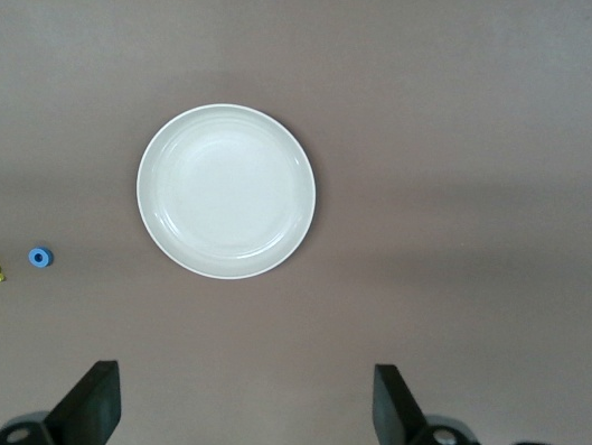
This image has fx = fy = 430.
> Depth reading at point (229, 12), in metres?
0.45 m
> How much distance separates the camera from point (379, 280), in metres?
0.53 m
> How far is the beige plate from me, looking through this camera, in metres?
0.50 m
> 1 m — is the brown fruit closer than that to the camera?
can't see any brown fruit
